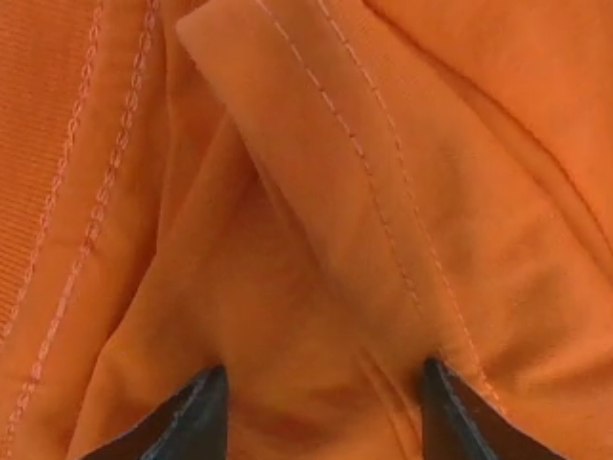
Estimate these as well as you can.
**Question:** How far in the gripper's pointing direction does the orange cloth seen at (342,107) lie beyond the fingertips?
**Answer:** 0.9in

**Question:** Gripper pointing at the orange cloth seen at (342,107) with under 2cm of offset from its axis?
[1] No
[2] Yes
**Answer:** 1

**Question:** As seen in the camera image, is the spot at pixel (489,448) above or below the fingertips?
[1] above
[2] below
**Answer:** 2

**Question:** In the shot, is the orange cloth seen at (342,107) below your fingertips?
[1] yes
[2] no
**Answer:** 2

